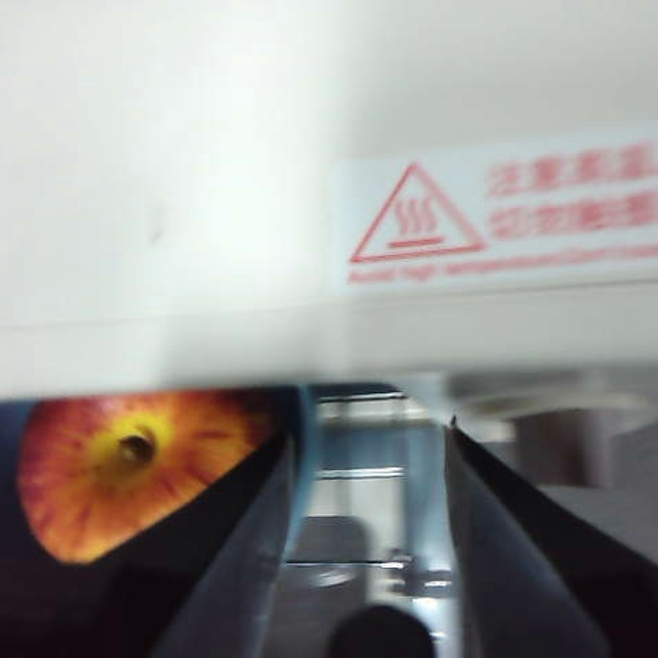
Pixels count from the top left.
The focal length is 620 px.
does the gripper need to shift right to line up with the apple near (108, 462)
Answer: No
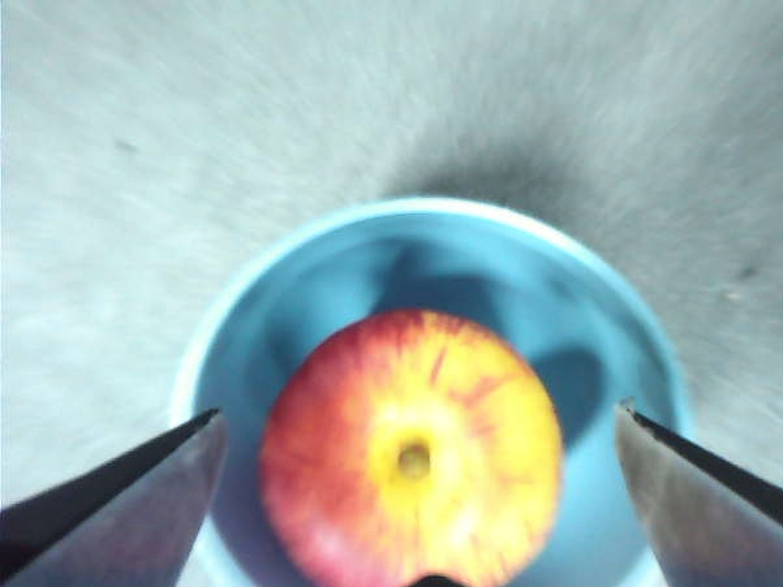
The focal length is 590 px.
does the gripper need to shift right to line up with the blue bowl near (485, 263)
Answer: Yes
